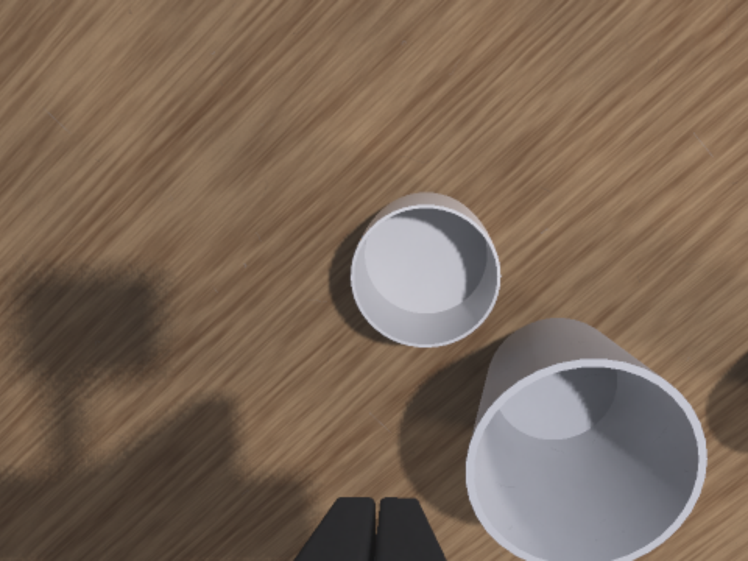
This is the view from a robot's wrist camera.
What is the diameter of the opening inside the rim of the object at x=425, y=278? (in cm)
5.6

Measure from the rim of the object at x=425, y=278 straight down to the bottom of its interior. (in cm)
3.1

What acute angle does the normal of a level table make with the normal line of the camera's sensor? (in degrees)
18

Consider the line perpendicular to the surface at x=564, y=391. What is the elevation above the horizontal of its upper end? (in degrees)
90

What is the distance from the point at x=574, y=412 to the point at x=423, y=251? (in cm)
10.2

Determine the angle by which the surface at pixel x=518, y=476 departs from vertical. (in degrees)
10

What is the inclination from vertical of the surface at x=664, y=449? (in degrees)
10

